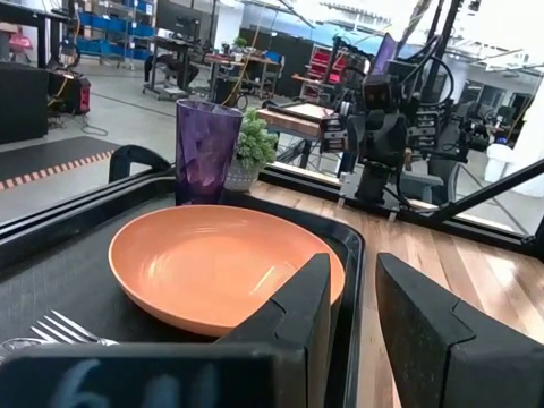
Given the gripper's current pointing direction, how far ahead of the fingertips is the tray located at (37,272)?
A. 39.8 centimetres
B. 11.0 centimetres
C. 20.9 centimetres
C

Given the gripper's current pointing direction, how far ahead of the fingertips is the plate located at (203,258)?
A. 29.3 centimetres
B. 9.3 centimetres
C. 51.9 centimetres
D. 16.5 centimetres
A

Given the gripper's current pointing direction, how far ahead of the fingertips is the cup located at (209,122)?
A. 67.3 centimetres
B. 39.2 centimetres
B

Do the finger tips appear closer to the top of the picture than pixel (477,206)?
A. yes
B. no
B

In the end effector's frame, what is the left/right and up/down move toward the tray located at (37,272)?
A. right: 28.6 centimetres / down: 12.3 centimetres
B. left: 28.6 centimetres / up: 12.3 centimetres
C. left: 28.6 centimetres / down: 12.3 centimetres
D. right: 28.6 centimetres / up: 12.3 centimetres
C

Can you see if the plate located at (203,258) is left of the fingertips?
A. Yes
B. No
A

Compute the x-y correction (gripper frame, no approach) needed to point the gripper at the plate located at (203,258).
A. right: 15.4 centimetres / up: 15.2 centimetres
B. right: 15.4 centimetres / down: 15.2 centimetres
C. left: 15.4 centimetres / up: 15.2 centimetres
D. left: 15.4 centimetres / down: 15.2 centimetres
D

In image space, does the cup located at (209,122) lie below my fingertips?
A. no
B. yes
A

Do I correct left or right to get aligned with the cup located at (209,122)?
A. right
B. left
B

